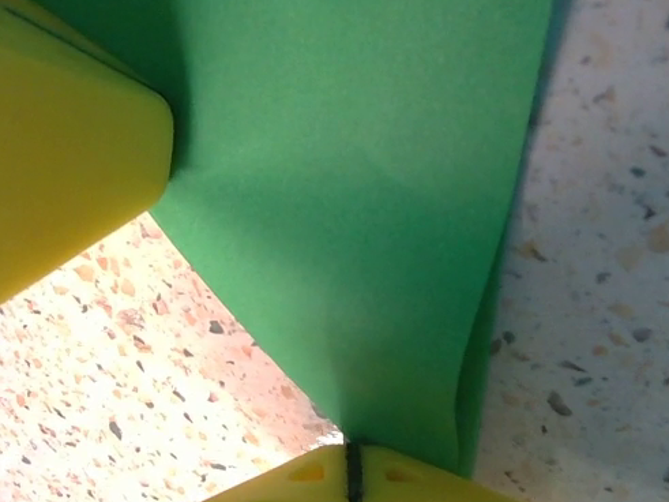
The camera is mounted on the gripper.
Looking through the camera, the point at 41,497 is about 6.0 in away.
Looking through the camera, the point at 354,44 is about 2.5 in away.
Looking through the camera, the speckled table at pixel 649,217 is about 2.3 in away.
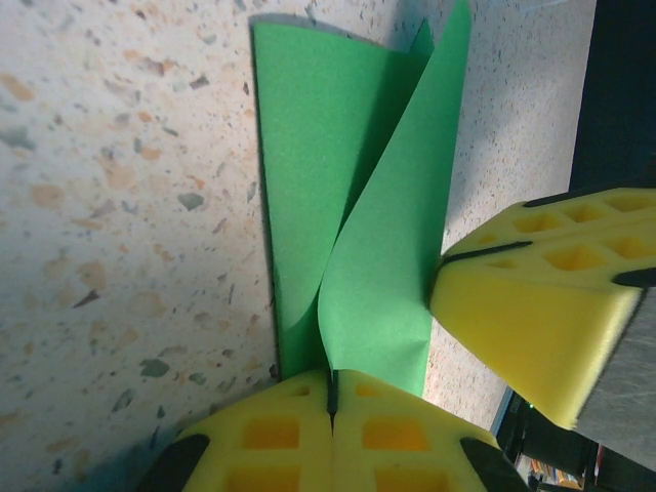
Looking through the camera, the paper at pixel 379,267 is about 3.9 in away.
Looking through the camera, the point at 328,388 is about 3.1 in away.
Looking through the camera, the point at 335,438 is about 2.5 in away.
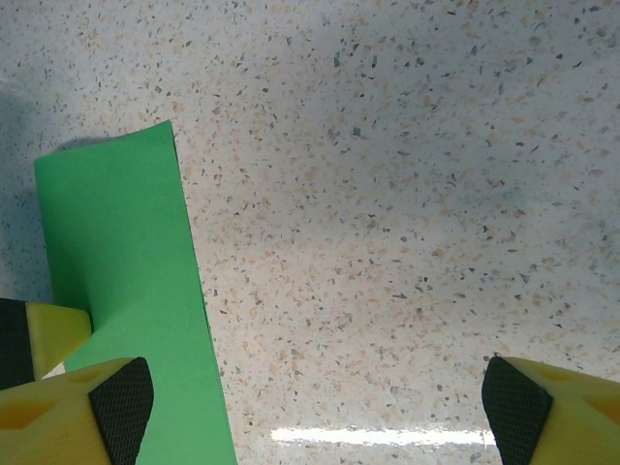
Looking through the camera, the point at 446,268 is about 5.6 in away.
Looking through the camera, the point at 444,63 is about 5.5 in away.
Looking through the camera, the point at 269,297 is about 6.8 in away.
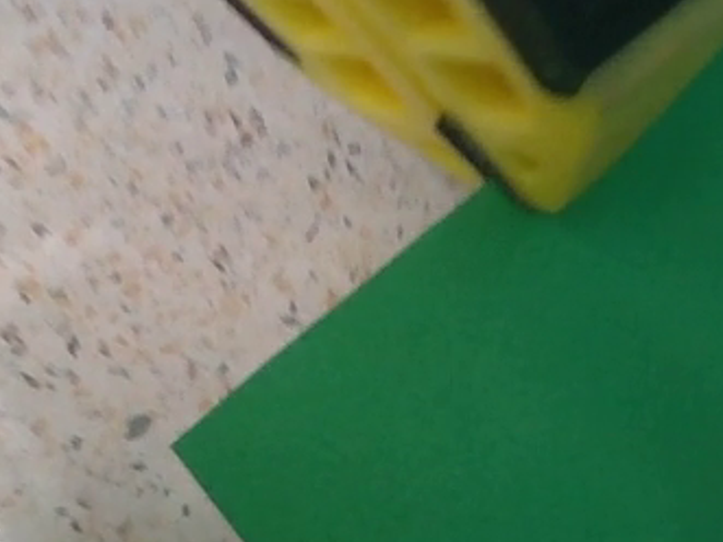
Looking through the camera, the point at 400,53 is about 3.5 in away.
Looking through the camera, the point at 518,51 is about 2.9 in away.
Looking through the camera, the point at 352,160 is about 6.2 in away.
